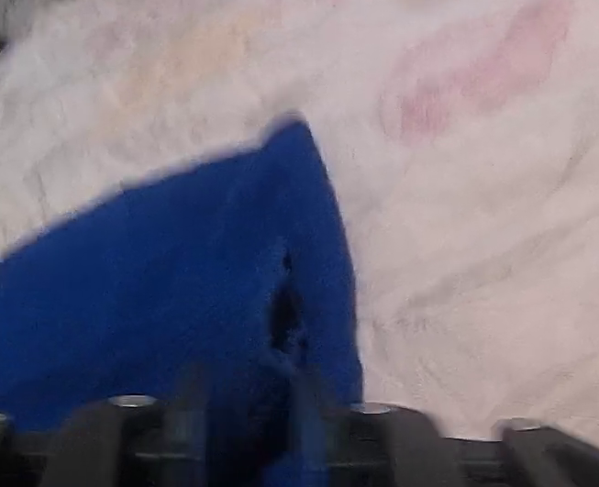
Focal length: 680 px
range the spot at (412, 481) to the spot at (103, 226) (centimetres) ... 21.6
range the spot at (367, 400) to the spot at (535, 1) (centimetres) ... 15.3
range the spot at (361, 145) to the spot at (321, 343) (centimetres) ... 8.2
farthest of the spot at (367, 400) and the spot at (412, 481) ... spot at (367, 400)
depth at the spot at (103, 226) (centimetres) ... 26.9
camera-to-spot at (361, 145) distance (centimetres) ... 22.8
